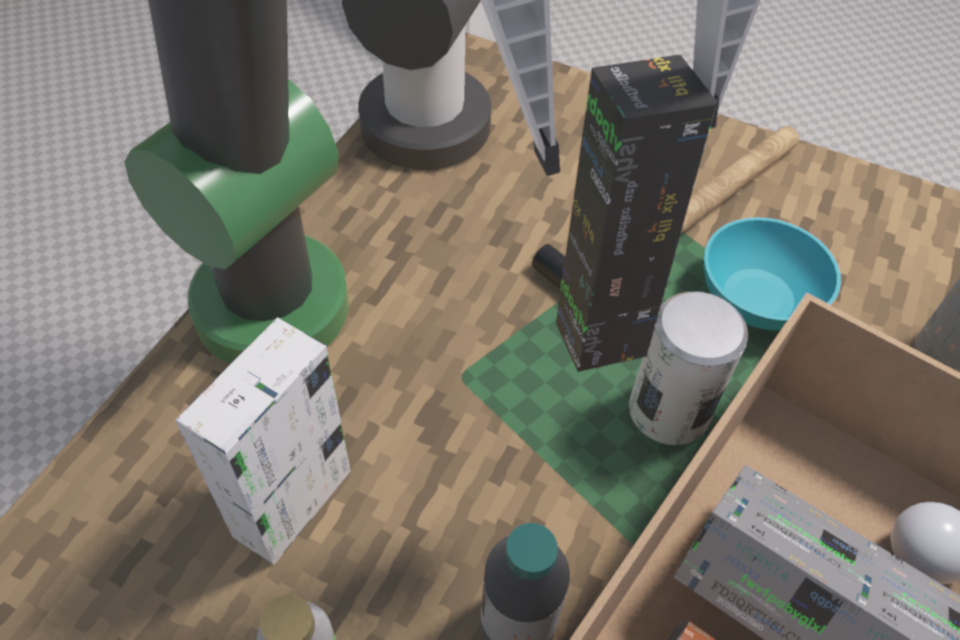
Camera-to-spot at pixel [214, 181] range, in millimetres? 570 mm
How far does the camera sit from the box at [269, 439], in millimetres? 533 mm
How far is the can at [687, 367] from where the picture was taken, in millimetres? 610 mm
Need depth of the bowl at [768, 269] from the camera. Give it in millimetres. 807 mm
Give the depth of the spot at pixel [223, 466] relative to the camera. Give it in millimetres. 517 mm
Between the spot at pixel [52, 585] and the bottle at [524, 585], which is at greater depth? the spot at pixel [52, 585]
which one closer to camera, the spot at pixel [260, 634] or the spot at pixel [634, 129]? the spot at pixel [634, 129]
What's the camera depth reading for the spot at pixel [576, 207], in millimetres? 443 mm
